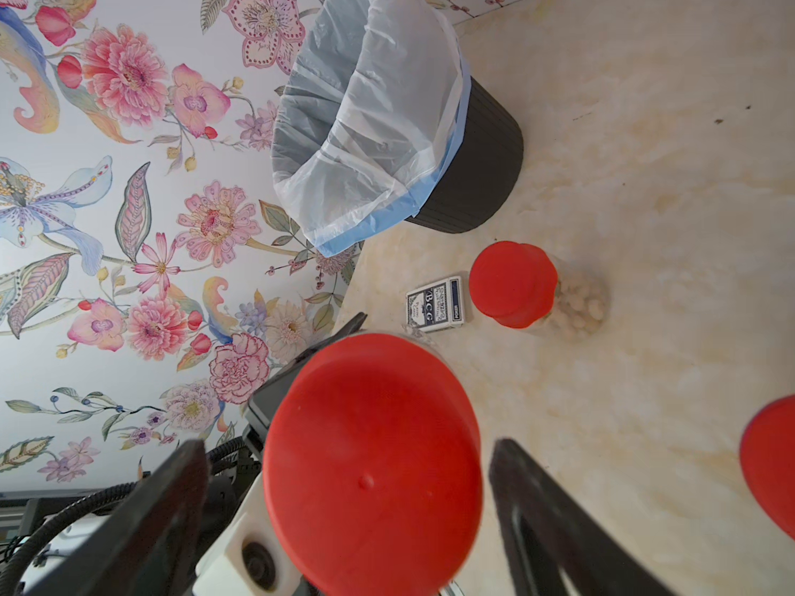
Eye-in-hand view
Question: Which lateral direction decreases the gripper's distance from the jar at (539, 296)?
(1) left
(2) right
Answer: (2)

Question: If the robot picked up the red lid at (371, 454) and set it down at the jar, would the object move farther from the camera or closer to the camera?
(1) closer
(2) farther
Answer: (2)

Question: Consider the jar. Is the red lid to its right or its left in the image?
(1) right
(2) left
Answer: (2)

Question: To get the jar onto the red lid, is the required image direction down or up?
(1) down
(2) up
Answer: (1)

